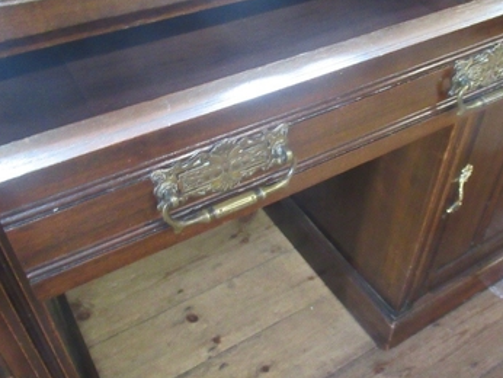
[request] How distant is the drawer front located at 306,119 from the ornate brass drawer handle located at 223,176, in meters? Tell me briefly.
[reply] Roughly 0.085 m in a straight line.
[request] How distant is point 180,153 from the brass drop handle located at 228,202, in meters? Tell me briefly.
[reply] Roughly 0.070 m in a straight line.
[request] How distant is point 258,7 from point 53,201, in meters? Tell me briefly.
[reply] Roughly 0.358 m in a straight line.
[request] From this vantage point, how far off is the brass drop handle located at 228,202, in meters? Answer in a sentence.
[reply] It's about 0.635 m away.
[request] Estimate depth: the ornate brass drawer handle located at 223,176. Give it in meters. Tell me briefly.
[reply] 0.623 m from the camera.
[request] From the camera's viewpoint, is point 258,7 closer in than the drawer front located at 306,119?
[reply] No
[request] How far back from the lens is point 179,53, in meters? Tell me briefly.
[reply] Around 0.741 m.
[request] distance camera point 53,201
Give it in meters. Answer in a sentence.
[reply] It's roughly 0.553 m from the lens.
